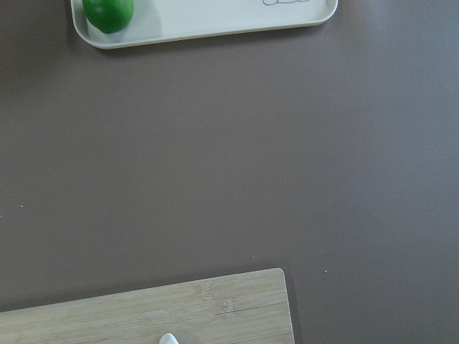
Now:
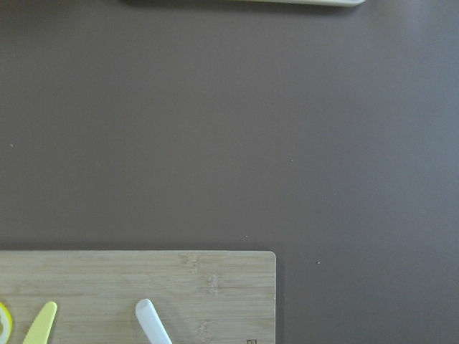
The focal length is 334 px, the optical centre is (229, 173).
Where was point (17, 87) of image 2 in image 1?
[18, 151]
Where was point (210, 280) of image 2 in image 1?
[225, 305]
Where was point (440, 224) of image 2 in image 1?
[435, 216]
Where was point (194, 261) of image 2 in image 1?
[208, 290]
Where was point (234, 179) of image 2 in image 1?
[233, 205]
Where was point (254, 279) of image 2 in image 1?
[267, 298]
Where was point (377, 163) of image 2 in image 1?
[366, 168]
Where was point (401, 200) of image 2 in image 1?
[394, 199]
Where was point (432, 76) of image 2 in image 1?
[405, 77]
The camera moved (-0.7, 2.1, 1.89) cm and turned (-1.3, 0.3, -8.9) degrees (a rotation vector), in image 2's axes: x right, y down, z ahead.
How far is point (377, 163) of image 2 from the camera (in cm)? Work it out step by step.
Same point in image 1: (366, 168)
Lens distortion: small
Corrected for the turn = (366, 168) rotated by (1.3, -0.3, 8.9) degrees = (364, 182)
Shift in y = 182 − 163 = 19 px
Pixels from centre = 182 − 173 = 9 px
Depth = (focal length × move down − pixels from centre × move ahead) ÷ shift = (334 × 2.1 − 9 × 1.89) ÷ 19 = (701.4 − 17.01) ÷ 19 = 684.39 ÷ 19 = 36.0 cm
